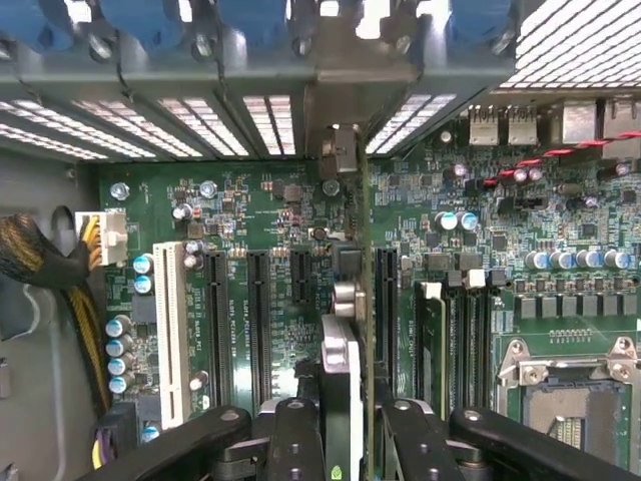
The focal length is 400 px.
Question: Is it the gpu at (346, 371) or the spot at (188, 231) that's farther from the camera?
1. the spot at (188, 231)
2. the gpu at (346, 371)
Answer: 1

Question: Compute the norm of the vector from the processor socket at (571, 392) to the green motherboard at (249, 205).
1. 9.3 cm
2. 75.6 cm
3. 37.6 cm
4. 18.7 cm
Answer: 4

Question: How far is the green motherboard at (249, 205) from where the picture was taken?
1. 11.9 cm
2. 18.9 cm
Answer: 2

